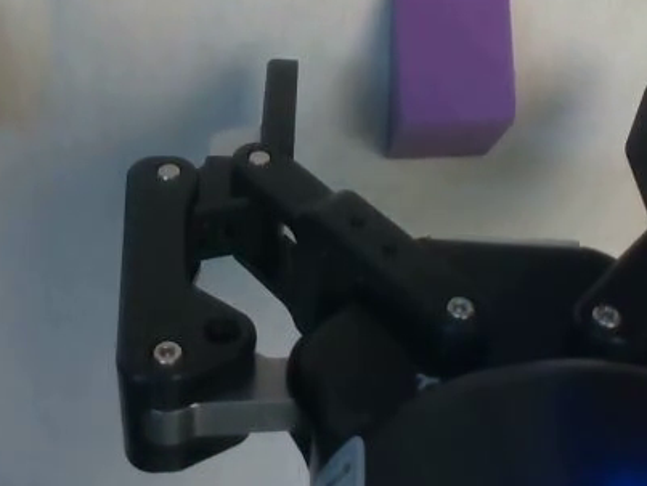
<question>distance the surface at [585, 429] and the triangular block @ [448, 56]
Roughly is fine. Tell me briefly.</question>
<answer>approx 6 inches</answer>
<question>What's the range from the camera to the surface at [585, 429]? Roughly is fine. Answer in a sentence.</question>
<answer>I'd estimate 4 inches.</answer>
<question>Hey, which is nearer the camera, the surface at [591, 223] or the triangular block @ [448, 56]? Answer in a sentence.</question>
<answer>The triangular block @ [448, 56] is in front.</answer>
<question>How much distance lies between the surface at [34, 310] and the surface at [615, 469], point to point? Roughly is fine. Tell me briefly.</question>
<answer>Looks like 9 inches.</answer>
